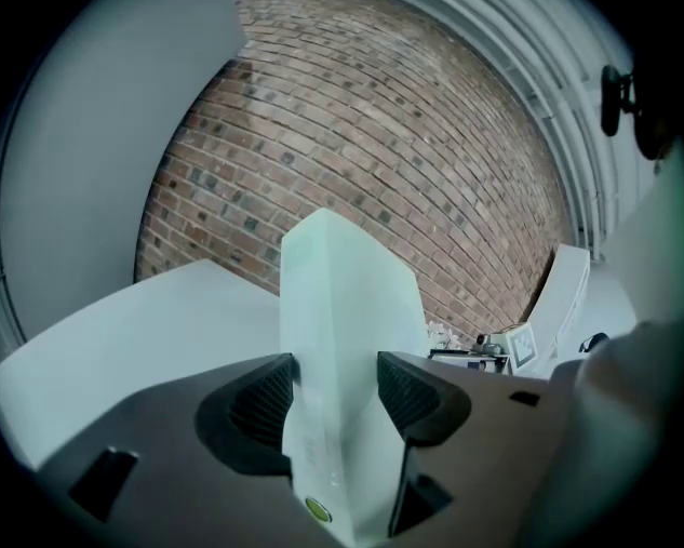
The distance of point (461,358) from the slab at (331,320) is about 23.1 cm.
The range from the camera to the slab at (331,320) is 9.1 cm.
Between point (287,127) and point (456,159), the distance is 62.9 cm.
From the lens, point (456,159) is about 48.9 cm away.
